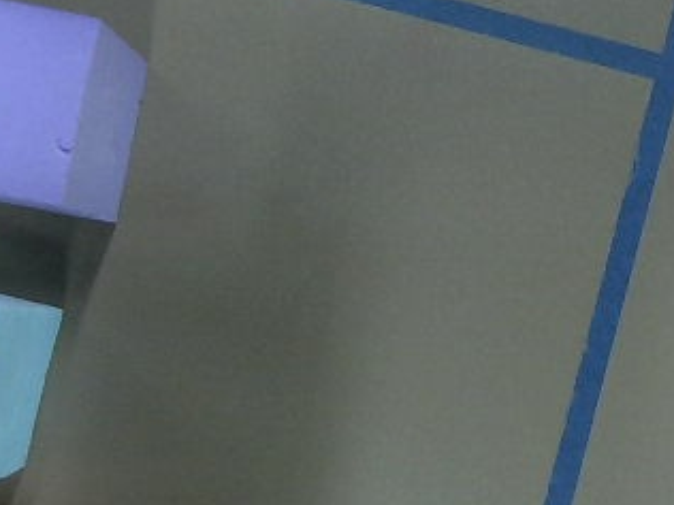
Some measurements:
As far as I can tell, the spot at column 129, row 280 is 36.9cm from the camera.
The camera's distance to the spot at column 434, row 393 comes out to 36.0cm.
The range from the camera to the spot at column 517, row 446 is 35.8cm.
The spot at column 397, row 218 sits 36.4cm from the camera.
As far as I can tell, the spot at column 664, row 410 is 35.5cm from the camera.
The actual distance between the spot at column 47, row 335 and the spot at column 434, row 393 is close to 14.0cm.
